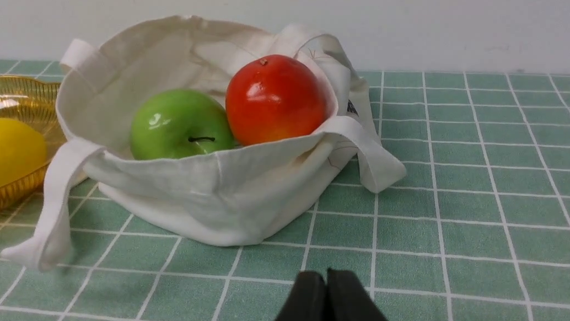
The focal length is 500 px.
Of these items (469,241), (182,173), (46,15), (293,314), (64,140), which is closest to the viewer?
(293,314)

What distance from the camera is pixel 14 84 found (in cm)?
52.9

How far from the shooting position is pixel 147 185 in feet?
1.03

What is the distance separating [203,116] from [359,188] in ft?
0.46

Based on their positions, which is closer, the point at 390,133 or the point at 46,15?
the point at 390,133

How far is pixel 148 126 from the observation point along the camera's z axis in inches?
14.93

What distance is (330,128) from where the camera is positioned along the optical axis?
0.34 metres

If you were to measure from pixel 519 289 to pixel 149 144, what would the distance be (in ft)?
0.92

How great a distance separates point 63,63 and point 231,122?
0.13 metres

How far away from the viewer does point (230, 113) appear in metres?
0.39

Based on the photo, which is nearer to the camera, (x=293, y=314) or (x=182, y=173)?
(x=293, y=314)

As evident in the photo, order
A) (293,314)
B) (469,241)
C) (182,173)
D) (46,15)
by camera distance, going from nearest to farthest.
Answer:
1. (293,314)
2. (182,173)
3. (469,241)
4. (46,15)

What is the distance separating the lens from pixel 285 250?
0.36 meters

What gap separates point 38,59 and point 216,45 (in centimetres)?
35.2

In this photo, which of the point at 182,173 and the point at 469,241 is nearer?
the point at 182,173

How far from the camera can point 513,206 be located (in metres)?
0.40

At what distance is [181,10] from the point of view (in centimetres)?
61.5

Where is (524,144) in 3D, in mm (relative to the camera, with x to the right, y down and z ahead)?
(229, -15, 473)

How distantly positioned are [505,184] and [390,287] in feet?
0.53

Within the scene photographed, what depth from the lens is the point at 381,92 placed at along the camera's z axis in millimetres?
558

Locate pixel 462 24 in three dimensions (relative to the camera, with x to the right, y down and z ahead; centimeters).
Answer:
(20.4, -15.6, 57.6)

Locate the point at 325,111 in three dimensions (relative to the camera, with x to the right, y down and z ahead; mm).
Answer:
(31, -38, 386)

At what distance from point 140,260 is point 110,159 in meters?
0.09
